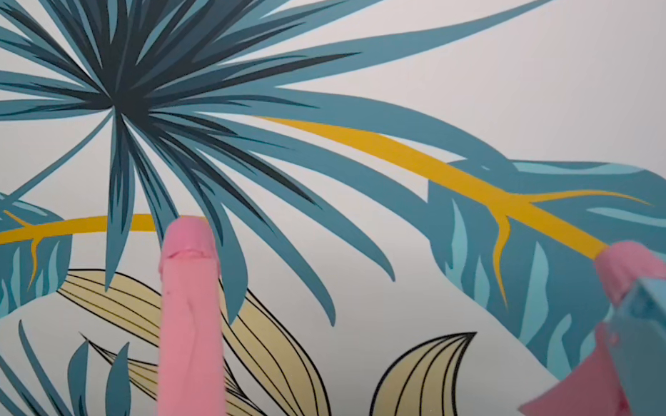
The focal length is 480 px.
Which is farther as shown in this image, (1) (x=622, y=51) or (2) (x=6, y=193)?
(2) (x=6, y=193)

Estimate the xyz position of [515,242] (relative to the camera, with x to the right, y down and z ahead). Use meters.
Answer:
(0.108, 0.019, 0.357)

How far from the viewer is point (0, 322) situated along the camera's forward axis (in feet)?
1.484

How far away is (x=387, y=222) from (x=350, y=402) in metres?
0.145

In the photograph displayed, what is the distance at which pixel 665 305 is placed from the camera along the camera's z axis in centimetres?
15.1

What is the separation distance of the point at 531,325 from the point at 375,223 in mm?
114

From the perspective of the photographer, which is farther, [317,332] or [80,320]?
[80,320]

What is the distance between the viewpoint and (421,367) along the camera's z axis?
1.288 feet

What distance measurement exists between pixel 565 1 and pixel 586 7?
0.010 meters

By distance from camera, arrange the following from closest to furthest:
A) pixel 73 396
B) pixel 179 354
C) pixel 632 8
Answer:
pixel 179 354
pixel 632 8
pixel 73 396

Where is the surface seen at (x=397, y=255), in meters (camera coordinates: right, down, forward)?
(0.040, 0.030, 0.369)

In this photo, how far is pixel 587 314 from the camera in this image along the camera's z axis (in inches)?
14.37

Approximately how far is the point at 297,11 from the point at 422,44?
0.082 m

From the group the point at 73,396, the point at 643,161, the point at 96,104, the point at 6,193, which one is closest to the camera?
the point at 643,161

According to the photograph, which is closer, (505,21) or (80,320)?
(505,21)

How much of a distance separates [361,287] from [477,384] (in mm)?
99

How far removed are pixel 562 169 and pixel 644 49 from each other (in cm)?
7.0

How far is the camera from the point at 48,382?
0.463m

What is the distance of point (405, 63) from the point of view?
330 mm

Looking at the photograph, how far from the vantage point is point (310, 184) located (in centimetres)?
36.2

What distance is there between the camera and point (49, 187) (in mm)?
393

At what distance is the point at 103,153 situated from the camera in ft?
1.231

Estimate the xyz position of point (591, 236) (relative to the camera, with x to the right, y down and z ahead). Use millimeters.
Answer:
(146, 14, 350)
